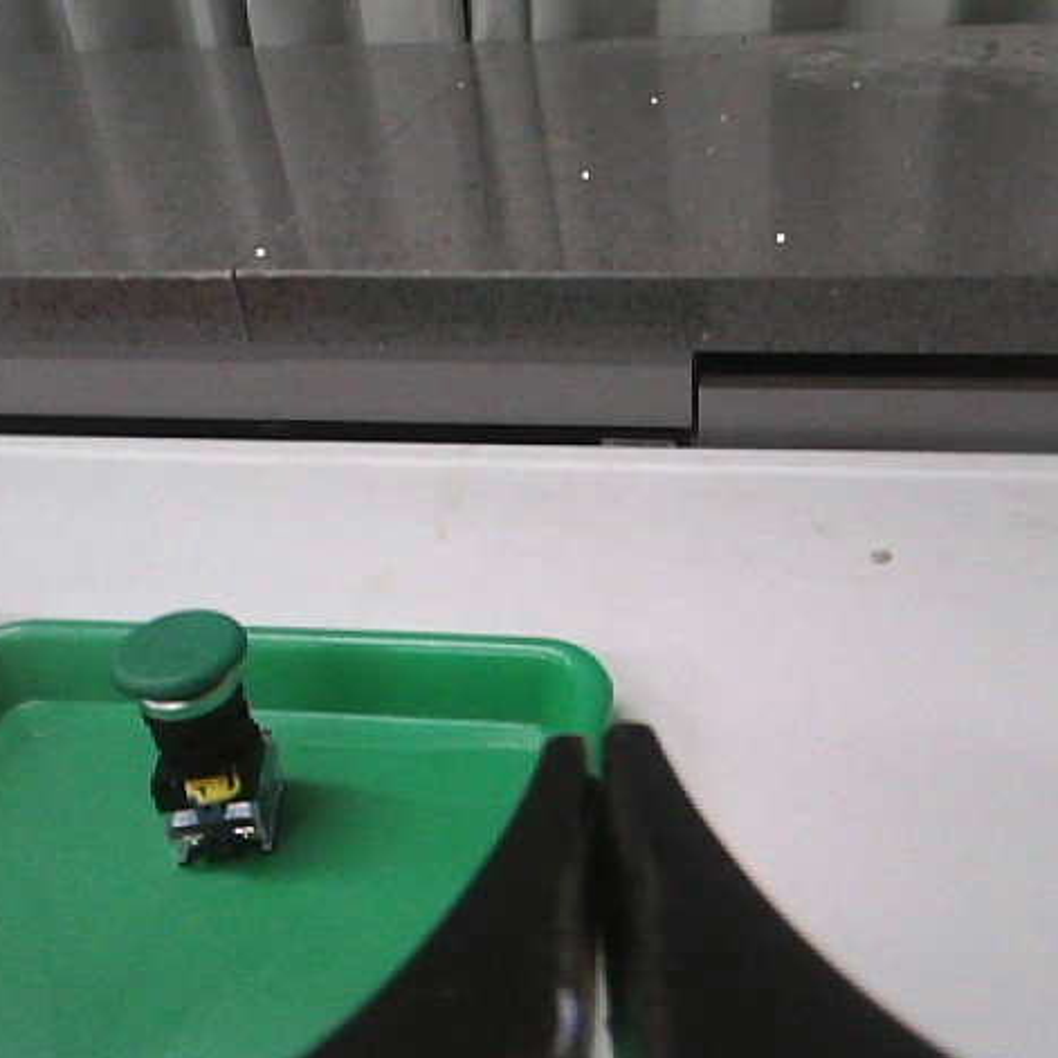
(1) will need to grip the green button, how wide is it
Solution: 3.6 cm.
